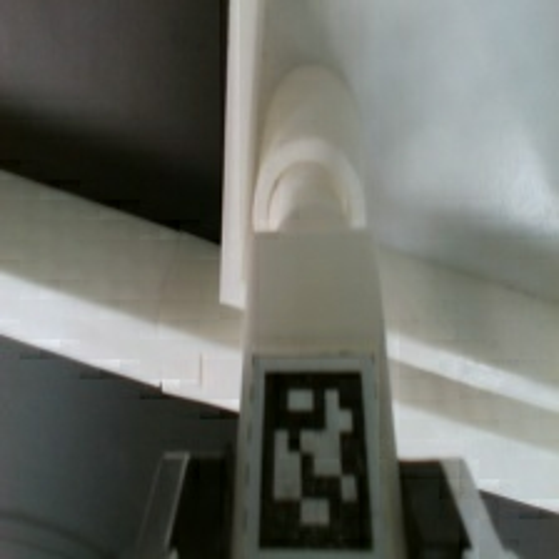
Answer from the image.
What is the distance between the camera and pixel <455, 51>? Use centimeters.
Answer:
12.0 centimeters
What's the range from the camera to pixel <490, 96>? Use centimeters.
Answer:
12.4 centimeters
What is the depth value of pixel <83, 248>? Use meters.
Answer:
0.151 meters
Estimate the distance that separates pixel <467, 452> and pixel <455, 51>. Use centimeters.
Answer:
8.4 centimeters
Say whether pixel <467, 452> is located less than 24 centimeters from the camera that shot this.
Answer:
yes
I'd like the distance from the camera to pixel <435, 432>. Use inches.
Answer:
5.8 inches
